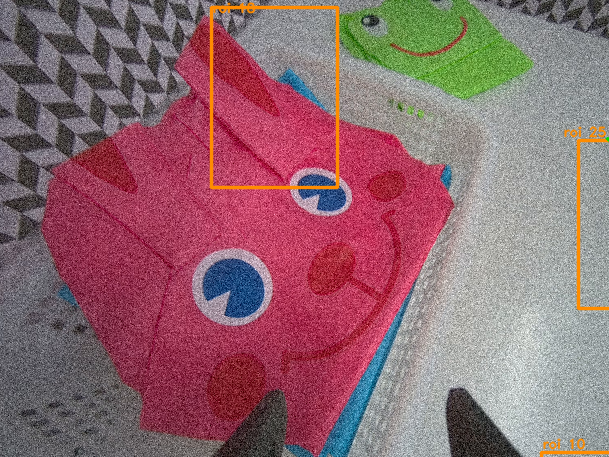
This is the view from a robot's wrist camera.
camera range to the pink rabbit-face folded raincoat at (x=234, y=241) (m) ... 0.20
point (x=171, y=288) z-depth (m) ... 0.19
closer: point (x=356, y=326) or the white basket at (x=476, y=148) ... point (x=356, y=326)
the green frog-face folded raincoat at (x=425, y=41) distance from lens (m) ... 0.38
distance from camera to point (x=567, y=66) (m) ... 0.37
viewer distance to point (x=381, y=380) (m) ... 0.17
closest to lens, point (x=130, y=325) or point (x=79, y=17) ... point (x=130, y=325)
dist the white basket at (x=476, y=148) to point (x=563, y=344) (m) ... 0.20
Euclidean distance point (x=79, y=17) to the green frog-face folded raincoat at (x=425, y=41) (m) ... 0.42
